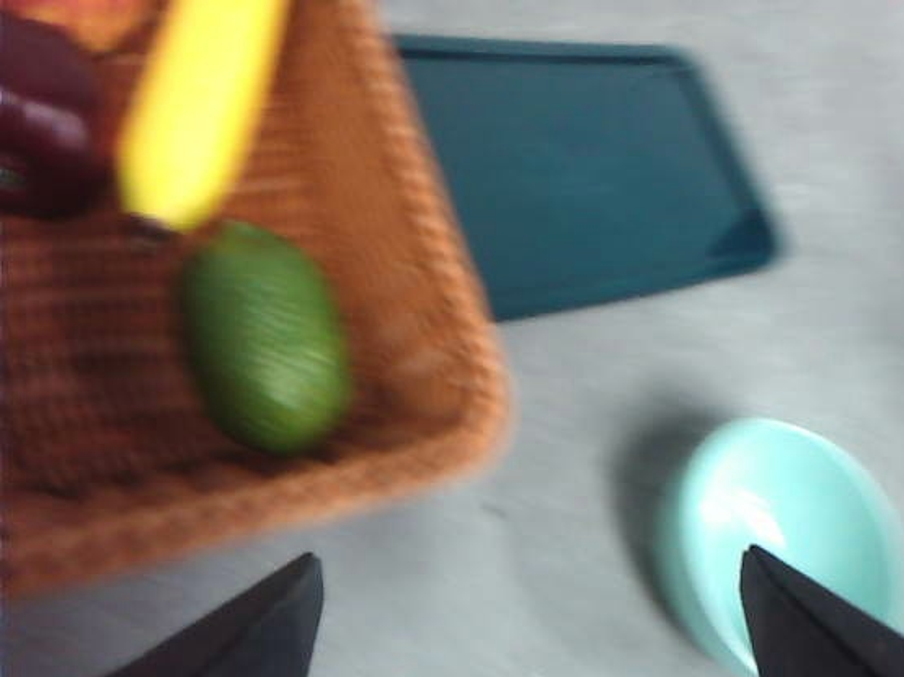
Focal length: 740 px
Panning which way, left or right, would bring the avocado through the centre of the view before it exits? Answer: left
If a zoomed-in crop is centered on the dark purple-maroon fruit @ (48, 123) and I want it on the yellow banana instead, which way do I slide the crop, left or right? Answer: right
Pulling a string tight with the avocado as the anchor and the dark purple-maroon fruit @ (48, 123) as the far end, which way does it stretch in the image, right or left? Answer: left
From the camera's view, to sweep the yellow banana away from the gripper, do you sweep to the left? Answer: yes
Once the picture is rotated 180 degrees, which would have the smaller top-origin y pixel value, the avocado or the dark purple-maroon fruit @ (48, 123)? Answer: the avocado
